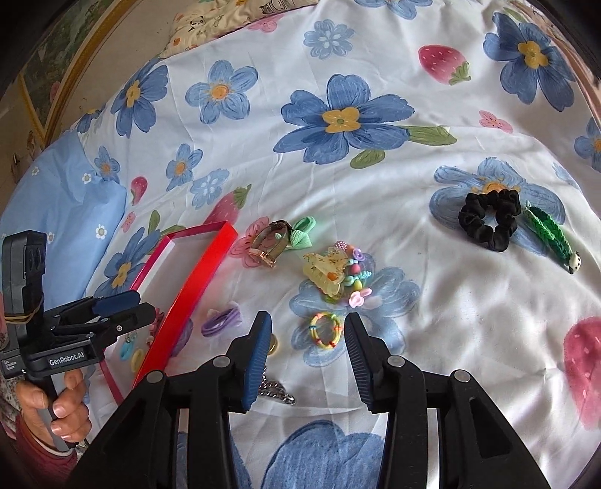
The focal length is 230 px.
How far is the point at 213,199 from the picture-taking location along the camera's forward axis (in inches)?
17.37

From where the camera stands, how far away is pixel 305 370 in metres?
0.164

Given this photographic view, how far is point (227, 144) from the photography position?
489 mm

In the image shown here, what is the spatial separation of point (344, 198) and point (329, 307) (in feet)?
0.441

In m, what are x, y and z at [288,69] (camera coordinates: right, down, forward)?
(-0.035, -0.409, 0.381)

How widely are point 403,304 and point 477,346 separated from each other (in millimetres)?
69

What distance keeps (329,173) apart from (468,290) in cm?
23.7

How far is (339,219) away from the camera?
0.817 ft

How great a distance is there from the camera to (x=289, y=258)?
0.821 feet

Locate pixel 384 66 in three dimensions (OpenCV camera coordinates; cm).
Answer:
(16.8, -40.0, 34.0)

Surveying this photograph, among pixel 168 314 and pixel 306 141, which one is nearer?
pixel 168 314

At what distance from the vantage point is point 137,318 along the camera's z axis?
0.148m

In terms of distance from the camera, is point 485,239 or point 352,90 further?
point 352,90

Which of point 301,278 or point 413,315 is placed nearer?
point 413,315

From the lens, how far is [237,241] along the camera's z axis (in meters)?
0.314

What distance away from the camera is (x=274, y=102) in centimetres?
42.4

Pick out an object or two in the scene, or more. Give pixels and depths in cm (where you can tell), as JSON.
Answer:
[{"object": "blue pillow", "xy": [64, 203]}, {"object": "black scrunchie", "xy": [488, 218], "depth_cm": 16.2}, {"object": "green bow tie", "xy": [302, 231]}, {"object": "small multicoloured hair tie", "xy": [326, 331]}, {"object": "green braided clip", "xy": [548, 237]}]

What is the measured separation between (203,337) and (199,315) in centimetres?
3.6
